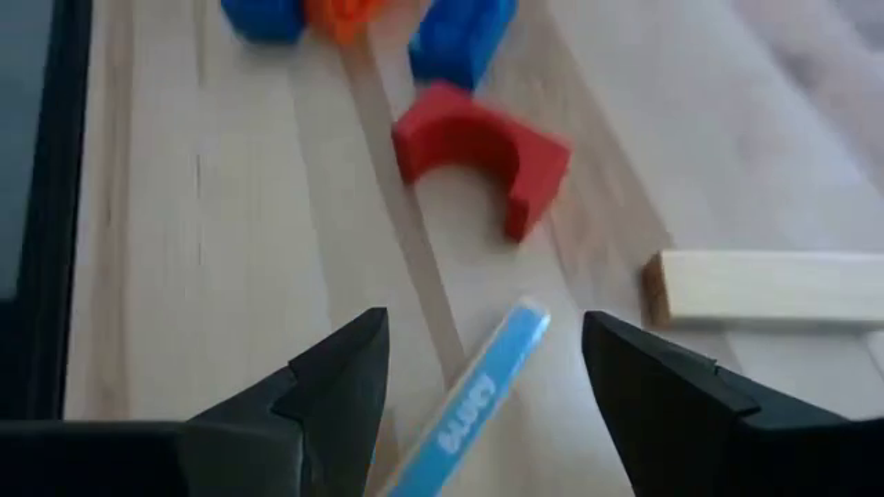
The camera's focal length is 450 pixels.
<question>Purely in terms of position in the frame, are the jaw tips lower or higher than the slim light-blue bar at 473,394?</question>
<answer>higher</answer>
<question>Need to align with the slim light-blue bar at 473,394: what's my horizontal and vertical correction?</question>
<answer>left: 0.4 centimetres and down: 2.5 centimetres</answer>
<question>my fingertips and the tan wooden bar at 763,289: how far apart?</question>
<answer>9.4 centimetres</answer>
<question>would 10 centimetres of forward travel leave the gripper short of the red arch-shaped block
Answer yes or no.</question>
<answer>no</answer>
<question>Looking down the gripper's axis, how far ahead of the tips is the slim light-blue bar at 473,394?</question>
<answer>0.6 centimetres</answer>
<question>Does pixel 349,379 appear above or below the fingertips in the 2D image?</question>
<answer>below</answer>
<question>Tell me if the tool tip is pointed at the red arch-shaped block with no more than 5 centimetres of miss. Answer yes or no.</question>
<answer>yes</answer>
